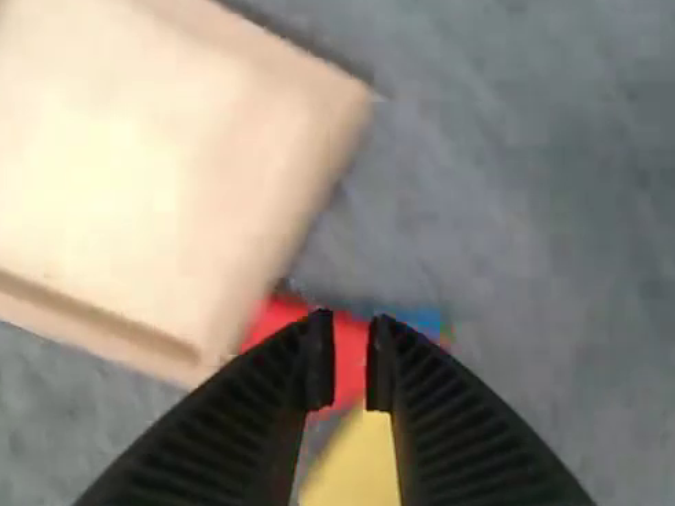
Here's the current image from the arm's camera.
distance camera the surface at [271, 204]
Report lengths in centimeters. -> 20.0
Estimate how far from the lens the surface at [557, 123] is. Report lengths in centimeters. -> 19.6
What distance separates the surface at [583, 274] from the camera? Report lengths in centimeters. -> 21.4
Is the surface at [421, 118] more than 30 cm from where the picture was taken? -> nope
